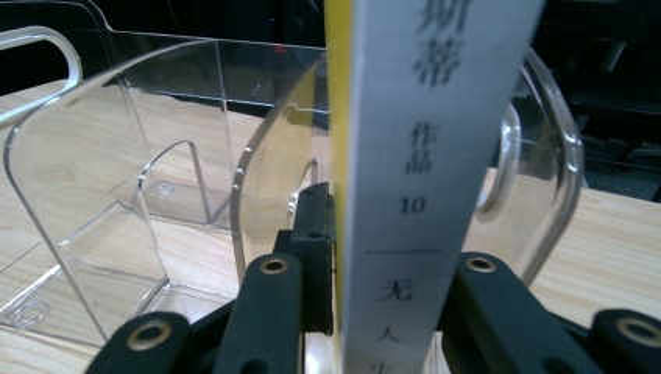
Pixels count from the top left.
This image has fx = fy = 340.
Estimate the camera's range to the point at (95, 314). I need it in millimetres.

About 189 mm

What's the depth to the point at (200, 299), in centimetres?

About 20.1 cm

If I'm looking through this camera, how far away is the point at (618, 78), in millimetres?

About 1360 mm

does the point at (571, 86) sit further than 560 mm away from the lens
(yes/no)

Yes

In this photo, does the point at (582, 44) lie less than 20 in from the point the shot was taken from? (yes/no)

No

